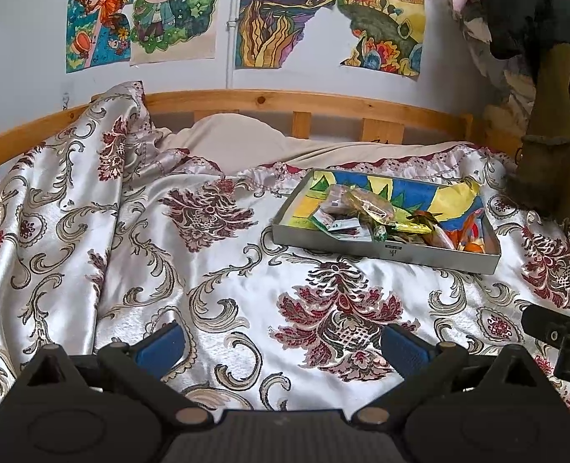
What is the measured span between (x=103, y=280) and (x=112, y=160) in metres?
0.26

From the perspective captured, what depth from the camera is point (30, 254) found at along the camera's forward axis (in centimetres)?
28.1

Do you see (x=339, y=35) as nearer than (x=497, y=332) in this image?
No

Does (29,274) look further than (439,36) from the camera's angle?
No

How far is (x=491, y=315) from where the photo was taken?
12.60 inches

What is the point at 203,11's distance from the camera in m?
0.66

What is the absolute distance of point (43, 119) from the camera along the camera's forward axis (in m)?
0.47

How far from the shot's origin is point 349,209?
1.489 feet

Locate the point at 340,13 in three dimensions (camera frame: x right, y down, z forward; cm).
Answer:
(15.1, -59.5, 67.9)

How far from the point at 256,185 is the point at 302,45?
0.44 m

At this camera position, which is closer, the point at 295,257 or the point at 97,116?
the point at 295,257

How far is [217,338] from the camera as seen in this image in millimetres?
296

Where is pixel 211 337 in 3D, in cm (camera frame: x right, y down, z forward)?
(-7.5, 10.7, 29.6)

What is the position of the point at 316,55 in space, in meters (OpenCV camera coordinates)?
(0.084, -0.480, 0.739)

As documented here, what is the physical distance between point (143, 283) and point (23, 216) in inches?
8.31

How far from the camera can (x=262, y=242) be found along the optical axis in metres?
0.47

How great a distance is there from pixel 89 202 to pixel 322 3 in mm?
745

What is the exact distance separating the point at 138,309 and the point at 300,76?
722 millimetres

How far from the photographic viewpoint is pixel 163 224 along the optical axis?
42.6cm

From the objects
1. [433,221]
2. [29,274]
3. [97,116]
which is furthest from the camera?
[97,116]

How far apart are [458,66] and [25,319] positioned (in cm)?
109.4

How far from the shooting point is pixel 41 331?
8.40 inches

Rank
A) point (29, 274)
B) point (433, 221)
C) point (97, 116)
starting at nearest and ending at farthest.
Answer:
point (29, 274) → point (433, 221) → point (97, 116)
